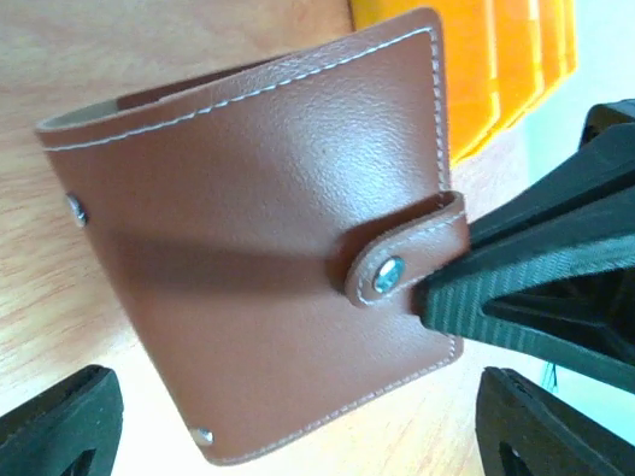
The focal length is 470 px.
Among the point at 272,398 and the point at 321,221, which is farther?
the point at 272,398

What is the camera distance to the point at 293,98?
85 mm

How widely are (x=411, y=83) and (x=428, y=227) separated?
3.3cm

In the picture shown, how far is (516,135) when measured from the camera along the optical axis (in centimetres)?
62.5

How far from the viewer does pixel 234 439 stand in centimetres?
12.5

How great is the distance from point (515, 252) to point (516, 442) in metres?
0.049

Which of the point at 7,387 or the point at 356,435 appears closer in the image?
the point at 7,387

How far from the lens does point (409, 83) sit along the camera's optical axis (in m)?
0.094

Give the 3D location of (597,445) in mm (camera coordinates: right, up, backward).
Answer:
(37, -28, -65)

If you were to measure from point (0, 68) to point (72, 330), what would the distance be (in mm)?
78

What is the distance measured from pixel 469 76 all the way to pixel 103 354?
0.212 metres

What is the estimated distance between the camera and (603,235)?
0.110 m

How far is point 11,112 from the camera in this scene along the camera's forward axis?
12.6 centimetres

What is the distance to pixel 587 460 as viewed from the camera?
6.3 cm

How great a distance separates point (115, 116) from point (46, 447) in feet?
0.171

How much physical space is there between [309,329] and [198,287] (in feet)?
0.101

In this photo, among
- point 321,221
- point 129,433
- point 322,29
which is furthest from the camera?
point 322,29

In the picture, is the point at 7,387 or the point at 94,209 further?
the point at 7,387

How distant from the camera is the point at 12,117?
0.412 feet

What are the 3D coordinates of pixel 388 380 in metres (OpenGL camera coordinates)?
(0.020, -0.039, -0.133)

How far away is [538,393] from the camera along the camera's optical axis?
8.1 centimetres

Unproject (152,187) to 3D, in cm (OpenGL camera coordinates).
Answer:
(-3.0, 0.9, -8.4)

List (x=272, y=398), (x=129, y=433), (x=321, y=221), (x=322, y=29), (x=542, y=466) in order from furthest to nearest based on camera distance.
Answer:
1. (x=322, y=29)
2. (x=129, y=433)
3. (x=272, y=398)
4. (x=321, y=221)
5. (x=542, y=466)
